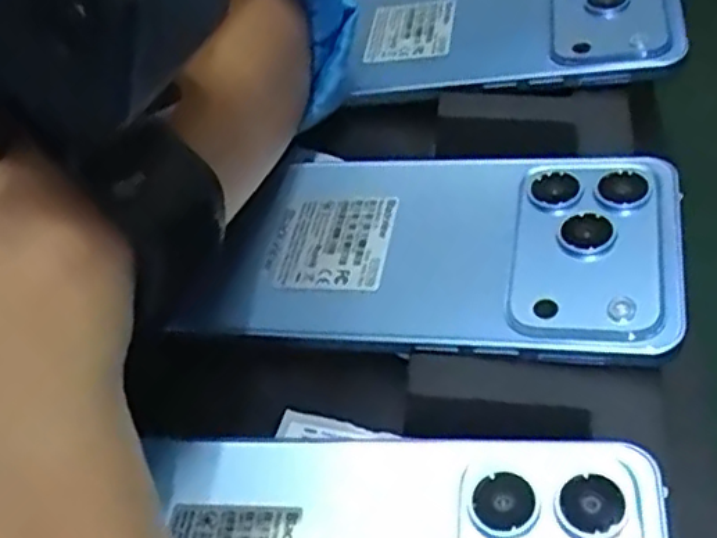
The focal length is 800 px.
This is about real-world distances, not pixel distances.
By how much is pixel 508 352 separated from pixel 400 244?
0.05 m

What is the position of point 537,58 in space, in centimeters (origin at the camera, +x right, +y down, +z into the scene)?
(6.8, -7.9, 30.1)

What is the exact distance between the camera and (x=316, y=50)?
0.29m

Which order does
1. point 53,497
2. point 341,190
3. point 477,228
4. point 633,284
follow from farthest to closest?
point 341,190, point 477,228, point 633,284, point 53,497

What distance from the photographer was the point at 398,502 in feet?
0.65

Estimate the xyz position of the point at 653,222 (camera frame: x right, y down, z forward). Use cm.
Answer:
(8.7, -1.4, 23.4)

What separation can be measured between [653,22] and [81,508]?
26.6 centimetres

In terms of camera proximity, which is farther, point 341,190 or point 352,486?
point 341,190

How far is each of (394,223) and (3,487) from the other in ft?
0.51

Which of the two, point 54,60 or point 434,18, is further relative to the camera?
point 434,18

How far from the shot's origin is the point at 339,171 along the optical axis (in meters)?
0.28

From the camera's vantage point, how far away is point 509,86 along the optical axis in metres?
0.30

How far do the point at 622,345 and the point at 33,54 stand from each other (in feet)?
0.51

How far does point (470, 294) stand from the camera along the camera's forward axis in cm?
23.3

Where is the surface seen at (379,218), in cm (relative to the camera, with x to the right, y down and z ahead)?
(0.7, -1.7, 26.3)

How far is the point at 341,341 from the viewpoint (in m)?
0.24

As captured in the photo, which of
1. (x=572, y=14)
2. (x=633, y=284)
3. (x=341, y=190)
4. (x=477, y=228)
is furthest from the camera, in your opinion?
(x=572, y=14)

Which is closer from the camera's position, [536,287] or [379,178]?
[536,287]

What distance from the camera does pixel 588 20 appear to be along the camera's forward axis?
0.31 metres

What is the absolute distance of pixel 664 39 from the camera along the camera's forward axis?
291mm

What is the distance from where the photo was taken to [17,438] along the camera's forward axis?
132 mm

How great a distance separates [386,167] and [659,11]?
0.403 feet
